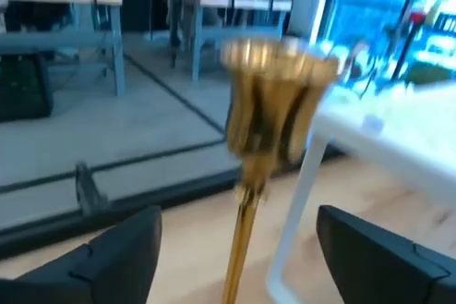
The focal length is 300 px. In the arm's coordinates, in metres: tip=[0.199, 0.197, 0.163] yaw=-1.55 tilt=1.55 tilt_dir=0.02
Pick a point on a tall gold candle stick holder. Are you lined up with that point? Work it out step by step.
Tall gold candle stick holder: at (260, 147)
Where the gripper would land if it went straight down: (241, 222)
Offset right in the image ≈ -0.001 m
Offset up in the image ≈ -0.011 m (measured parallel to the ground, though from here the point appears above the landing spot)
Image right, in the arm's axes = (cos(yaw), sin(yaw)) = (cos(-1.55), sin(-1.55)) = (0.021, -1.000)
Image up, in the arm's axes = (-sin(yaw), cos(yaw)) = (1.000, 0.021)
Move = offset right × image right + offset up × image up = -0.001 × (0.021, -1.000) + (-0.011) × (1.000, 0.021) = (-0.011, 0.001) m
New position = tip + move = (0.199, 0.197) + (-0.011, 0.001) = (0.188, 0.198) m
Length of the move = √((-0.011)² + 0.001²) = 0.011 m
Lined up (within 0.02 m)? 0.011 < 0.02, so yes
